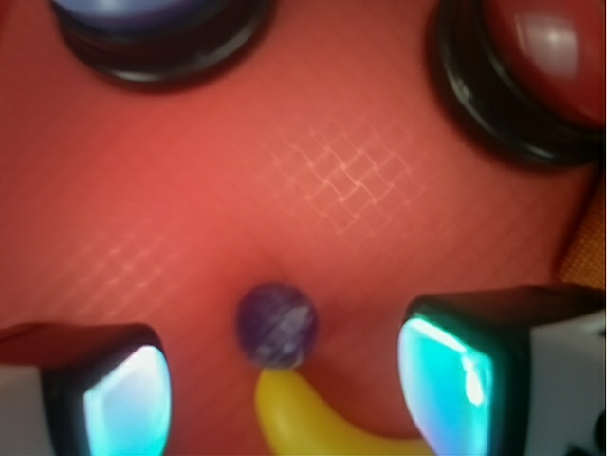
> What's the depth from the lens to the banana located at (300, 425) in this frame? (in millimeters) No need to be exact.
Around 89 mm
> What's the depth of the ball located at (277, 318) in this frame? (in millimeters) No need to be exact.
Around 85 mm
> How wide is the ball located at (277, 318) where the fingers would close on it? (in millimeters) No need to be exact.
Around 23 mm
